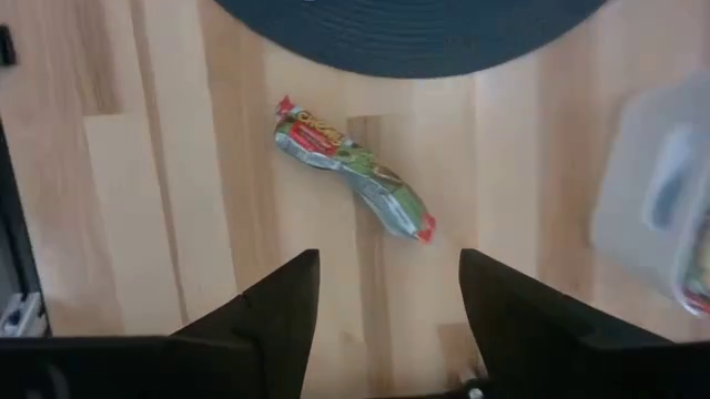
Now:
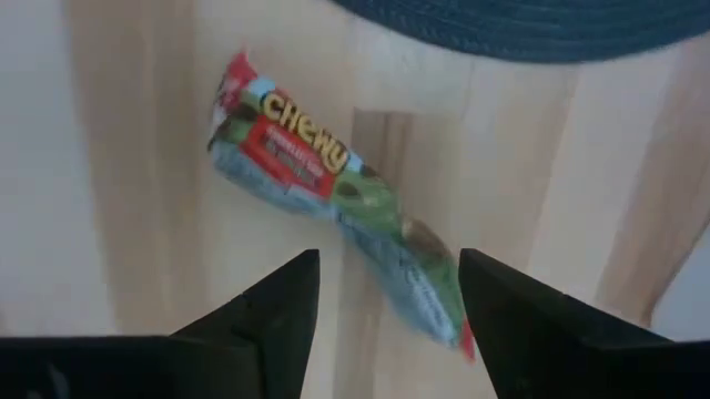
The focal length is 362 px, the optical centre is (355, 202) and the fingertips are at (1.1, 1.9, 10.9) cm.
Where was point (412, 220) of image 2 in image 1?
[379, 166]
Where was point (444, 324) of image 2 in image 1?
[408, 224]
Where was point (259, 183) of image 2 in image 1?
[297, 151]
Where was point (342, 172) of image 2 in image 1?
[341, 146]
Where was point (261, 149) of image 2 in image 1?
[298, 135]
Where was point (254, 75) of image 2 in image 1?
[292, 106]
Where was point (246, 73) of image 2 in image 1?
[289, 105]
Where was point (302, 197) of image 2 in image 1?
[319, 157]
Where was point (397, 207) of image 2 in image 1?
[370, 159]
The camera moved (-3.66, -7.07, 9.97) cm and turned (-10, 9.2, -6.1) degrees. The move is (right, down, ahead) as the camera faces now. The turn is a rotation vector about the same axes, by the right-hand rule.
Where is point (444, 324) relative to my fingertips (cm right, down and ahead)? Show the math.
Same point in image 1: (408, 224)
Lens distortion: small
Corrected for the turn = (408, 224) rotated by (10, -9.2, 6.1) degrees = (350, 163)
Shift in y = 163 - 324 = -161 px
Pixels from centre = 163 - 202 = -39 px
Depth = (focal length * move down - pixels from centre * move ahead) / shift = (362 * (-7.07) - (-39) * 9.97) / (-161) = (-2559.34 - (-388.83)) / (-161) = -2170.51 / (-161) = 13.5 cm
Right of the camera = (x - centre x) * depth / focal length = (444 - 355) * 13.5 / 362 = 3.3 cm
Down from the camera = (y - centre y) * depth / focal length = (324 - 202) * 13.5 / 362 = 4.5 cm
From the fingertips = (right, down, depth) - fingertips = (3.3, 4.5, 13.5) - (1.1, 1.9, 10.9) = (2.2, 2.6, 2.6) cm
If I closed now, would that point be between the fingertips? no
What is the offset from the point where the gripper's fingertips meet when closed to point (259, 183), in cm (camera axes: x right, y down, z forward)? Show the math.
Same point in image 1: (297, 151)
Lens distortion: small
Corrected for the turn = (297, 151) rotated by (10, -9.2, 6.1) degrees = (241, 71)
Shift in y = 71 - 183 = -112 px
Pixels from centre = 71 - 202 = -131 px
Depth = (focal length * move down - pixels from centre * move ahead) / shift = (362 * (-7.07) - (-131) * 9.97) / (-112) = (-2559.34 - (-1306.07)) / (-112) = -1253.27 / (-112) = 11.2 cm
Right of the camera = (x - centre x) * depth / focal length = (259 - 355) * 11.2 / 362 = -3.0 cm
Down from the camera = (y - centre y) * depth / focal length = (183 - 202) * 11.2 / 362 = -0.6 cm
From the fingertips = (right, down, depth) - fingertips = (-3.0, -0.6, 11.2) - (1.1, 1.9, 10.9) = (-4.1, -2.5, 0.3) cm
If I closed now, would that point be between the fingertips? no
